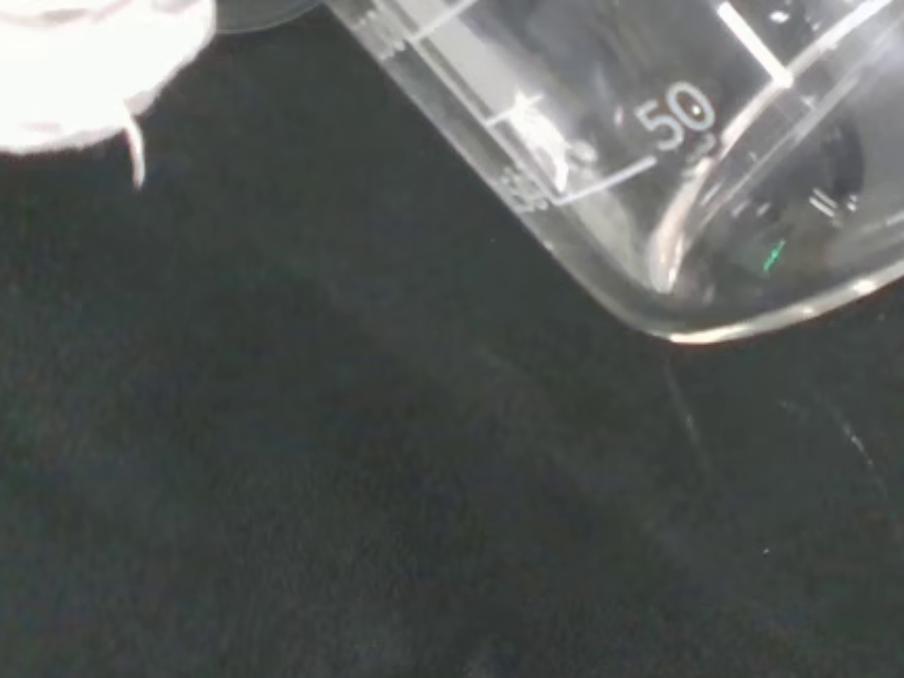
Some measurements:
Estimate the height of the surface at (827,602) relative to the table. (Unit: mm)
0 millimeters

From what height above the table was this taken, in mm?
242 millimeters

